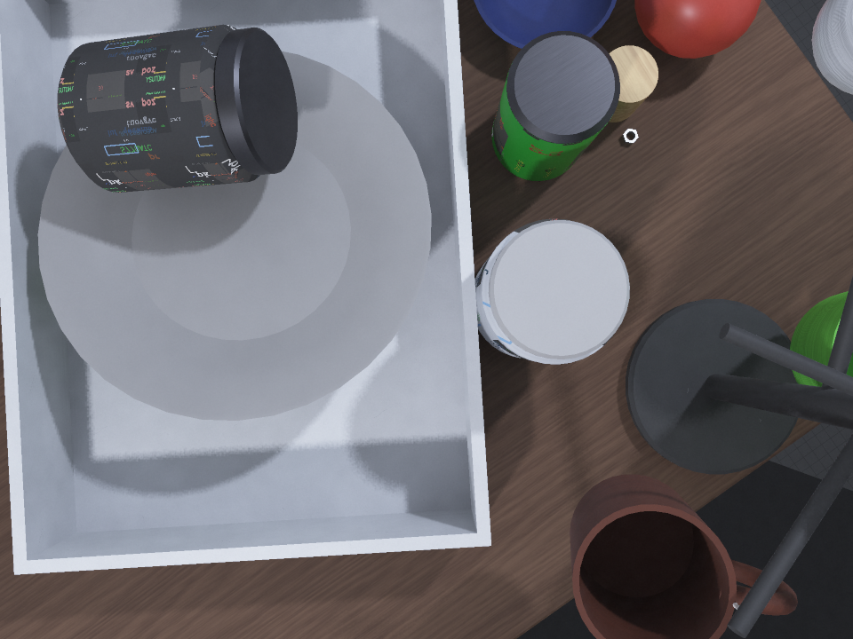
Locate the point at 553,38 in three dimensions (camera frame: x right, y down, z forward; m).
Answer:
(0.073, -0.162, 0.467)

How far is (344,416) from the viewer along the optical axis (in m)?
0.582

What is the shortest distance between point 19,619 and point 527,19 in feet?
1.858

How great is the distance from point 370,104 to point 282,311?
148mm

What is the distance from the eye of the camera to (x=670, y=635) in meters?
0.381

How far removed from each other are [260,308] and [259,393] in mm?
58

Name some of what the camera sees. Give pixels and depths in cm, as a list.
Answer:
- mug (655, 565): 44.9 cm
- can (554, 104): 46.6 cm

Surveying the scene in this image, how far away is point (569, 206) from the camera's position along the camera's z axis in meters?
0.588

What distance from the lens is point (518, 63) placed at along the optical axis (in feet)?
1.534

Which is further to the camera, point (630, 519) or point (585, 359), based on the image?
point (585, 359)

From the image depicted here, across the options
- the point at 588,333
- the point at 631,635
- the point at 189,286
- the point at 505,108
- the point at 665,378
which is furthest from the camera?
the point at 665,378

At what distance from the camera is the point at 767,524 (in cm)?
117.8

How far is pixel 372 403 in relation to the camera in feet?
1.910

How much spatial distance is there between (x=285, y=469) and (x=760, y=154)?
0.411 metres

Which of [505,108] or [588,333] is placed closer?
[588,333]

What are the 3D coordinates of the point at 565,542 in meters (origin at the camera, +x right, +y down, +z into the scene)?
(0.100, 0.160, 0.582)

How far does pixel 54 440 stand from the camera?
1.824 feet

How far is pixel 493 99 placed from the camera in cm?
58.9
